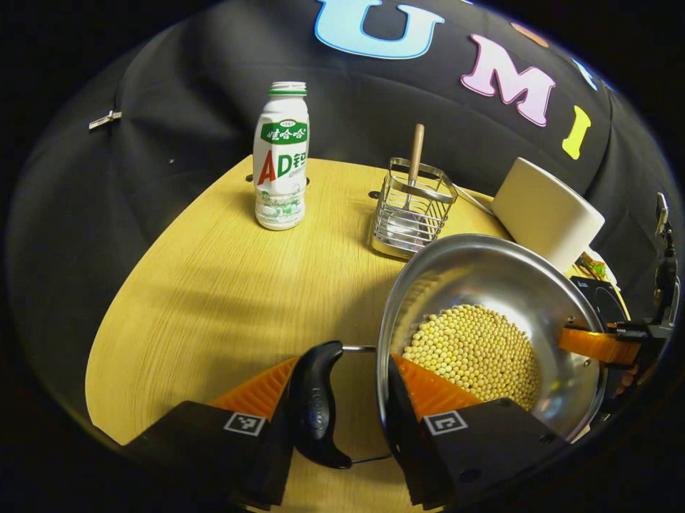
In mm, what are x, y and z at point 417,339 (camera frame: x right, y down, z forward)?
(64, 81, 179)

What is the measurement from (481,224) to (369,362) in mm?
376

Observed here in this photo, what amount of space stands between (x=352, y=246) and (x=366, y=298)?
8.0cm

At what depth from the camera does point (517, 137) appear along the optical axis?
1.496ft

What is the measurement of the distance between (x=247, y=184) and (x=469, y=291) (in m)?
0.36

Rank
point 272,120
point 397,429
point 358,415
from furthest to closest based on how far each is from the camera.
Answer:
point 272,120, point 358,415, point 397,429

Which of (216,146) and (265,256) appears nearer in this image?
(265,256)

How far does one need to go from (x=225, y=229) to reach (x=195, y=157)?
1.313ft

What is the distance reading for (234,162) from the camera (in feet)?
1.62

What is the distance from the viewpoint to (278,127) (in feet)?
0.58

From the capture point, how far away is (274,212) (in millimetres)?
244

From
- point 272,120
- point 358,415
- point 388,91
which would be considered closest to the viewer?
point 358,415

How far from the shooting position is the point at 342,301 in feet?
0.68

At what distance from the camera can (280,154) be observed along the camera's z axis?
0.20m

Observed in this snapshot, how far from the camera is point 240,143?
459 millimetres

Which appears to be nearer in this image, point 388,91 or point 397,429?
point 397,429

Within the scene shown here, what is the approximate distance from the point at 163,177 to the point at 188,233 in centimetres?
40.7

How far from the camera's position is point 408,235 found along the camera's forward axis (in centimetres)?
25.2

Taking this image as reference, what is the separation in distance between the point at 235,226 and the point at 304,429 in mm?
252

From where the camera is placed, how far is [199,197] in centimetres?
29.3

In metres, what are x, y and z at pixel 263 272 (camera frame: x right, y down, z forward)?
(-0.077, 0.017, 0.215)

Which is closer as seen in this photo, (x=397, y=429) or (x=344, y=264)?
(x=397, y=429)

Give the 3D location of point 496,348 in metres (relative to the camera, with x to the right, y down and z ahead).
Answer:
(0.154, 0.104, 0.176)
